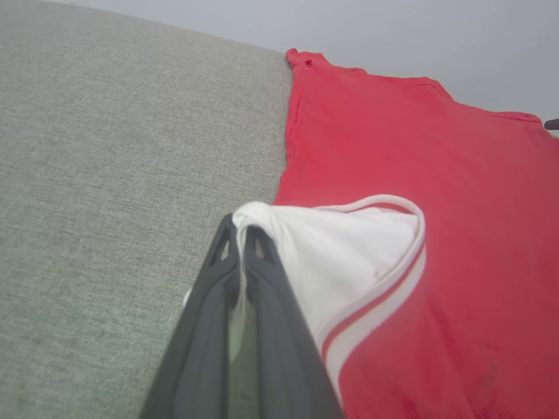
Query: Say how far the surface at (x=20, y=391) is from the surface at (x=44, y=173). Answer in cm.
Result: ~10.8 cm
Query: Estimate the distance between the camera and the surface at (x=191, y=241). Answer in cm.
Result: The surface at (x=191, y=241) sits about 14.5 cm away.
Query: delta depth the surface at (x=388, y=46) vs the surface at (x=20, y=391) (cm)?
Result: 40.5 cm farther.
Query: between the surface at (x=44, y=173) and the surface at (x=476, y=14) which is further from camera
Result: It's the surface at (x=476, y=14).
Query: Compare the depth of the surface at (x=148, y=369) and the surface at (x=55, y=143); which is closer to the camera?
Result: Going with the surface at (x=148, y=369).
